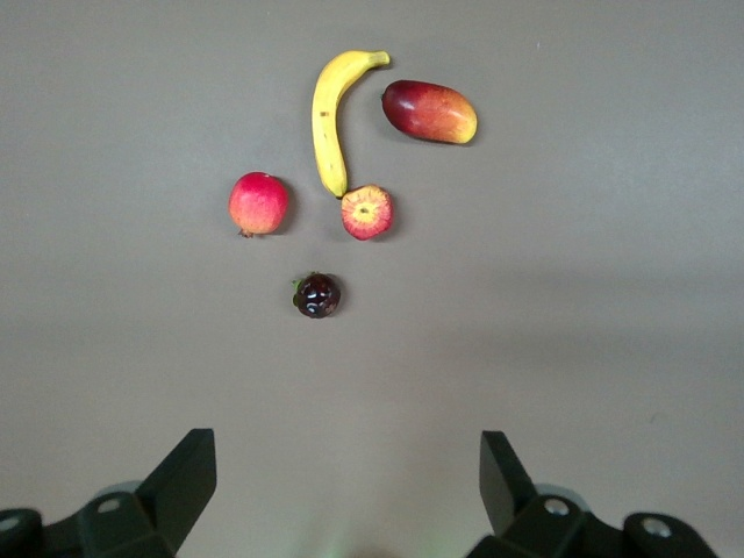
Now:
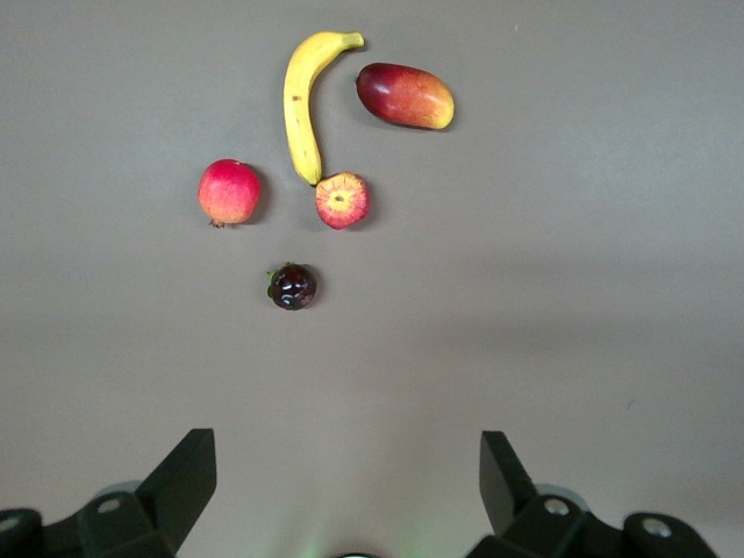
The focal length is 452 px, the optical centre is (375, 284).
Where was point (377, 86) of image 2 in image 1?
[402, 102]
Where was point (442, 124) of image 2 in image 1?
[465, 139]
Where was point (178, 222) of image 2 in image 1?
[209, 232]
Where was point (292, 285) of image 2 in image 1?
[317, 294]
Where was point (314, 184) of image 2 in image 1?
[340, 196]
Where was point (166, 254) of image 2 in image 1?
[197, 262]
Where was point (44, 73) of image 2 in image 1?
[89, 92]
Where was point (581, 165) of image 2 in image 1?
[603, 179]
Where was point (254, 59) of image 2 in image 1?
[284, 77]
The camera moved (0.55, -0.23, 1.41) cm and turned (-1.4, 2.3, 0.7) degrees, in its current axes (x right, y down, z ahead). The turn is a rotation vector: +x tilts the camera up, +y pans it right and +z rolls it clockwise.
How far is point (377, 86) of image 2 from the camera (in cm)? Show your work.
Match in image 1: (402, 102)
Lens distortion: small
With the camera's turn undone = (402, 102) rotated by (1.4, -2.3, -0.7) degrees = (382, 89)
Disparity in x = 382 - 377 = 5 px, too small to triangulate
Depth ≈ 52.3 cm
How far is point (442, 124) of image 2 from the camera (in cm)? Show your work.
Match in image 1: (465, 139)
Lens distortion: small
With the camera's turn undone = (465, 139) rotated by (1.4, -2.3, -0.7) degrees = (445, 127)
Disparity in x = 445 - 442 = 3 px, too small to triangulate
Depth ≈ 55.0 cm
